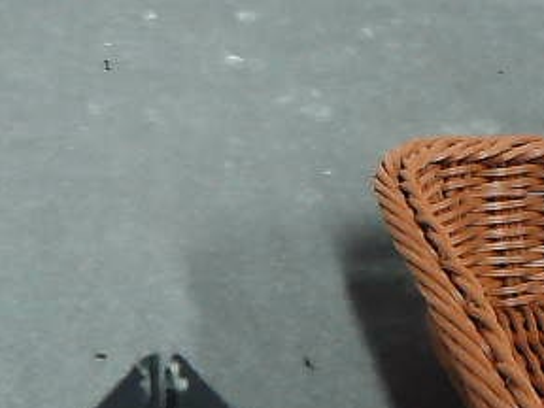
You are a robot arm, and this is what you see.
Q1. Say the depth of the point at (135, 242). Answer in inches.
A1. 14.1 in or so.

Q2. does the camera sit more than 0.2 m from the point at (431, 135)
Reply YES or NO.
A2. YES

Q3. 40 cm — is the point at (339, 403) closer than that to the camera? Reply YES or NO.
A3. YES

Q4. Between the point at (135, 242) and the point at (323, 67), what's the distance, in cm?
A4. 21.3 cm

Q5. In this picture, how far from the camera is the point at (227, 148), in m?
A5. 0.431 m.

